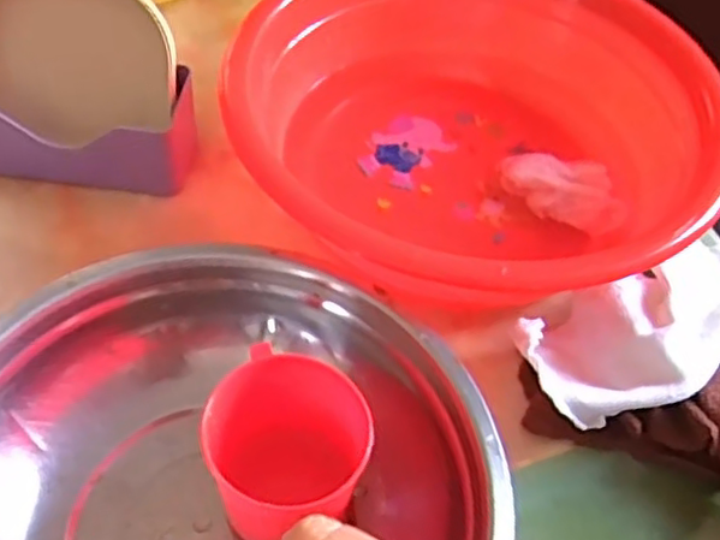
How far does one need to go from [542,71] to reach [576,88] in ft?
0.095

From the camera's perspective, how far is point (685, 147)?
0.492 meters

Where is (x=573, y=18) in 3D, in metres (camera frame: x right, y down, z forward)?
(0.157, -0.185, 0.588)

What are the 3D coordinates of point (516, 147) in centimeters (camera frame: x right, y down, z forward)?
(11.0, -8.7, 56.3)

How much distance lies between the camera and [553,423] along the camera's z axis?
42.5cm

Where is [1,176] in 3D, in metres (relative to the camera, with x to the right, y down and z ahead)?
(-0.245, -0.064, 0.536)

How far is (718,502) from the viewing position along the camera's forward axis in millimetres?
425

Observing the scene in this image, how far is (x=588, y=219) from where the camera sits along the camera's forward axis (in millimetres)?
515

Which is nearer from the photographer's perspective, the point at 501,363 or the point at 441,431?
the point at 441,431

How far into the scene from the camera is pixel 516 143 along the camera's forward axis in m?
0.565

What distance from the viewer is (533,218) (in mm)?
513

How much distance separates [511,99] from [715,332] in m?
0.236

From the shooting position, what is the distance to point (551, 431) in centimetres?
42.8

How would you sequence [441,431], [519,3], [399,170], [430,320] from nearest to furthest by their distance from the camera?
1. [441,431]
2. [430,320]
3. [399,170]
4. [519,3]

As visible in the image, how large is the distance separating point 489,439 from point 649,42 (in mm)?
322

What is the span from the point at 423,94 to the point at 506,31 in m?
0.082

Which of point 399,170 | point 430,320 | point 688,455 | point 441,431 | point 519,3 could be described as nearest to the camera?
point 441,431

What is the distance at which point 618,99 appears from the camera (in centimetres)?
55.9

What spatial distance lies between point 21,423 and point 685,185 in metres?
0.393

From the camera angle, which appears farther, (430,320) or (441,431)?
(430,320)

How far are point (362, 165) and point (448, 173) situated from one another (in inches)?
2.34

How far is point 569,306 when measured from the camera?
1.557 feet

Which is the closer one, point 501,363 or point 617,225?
point 501,363
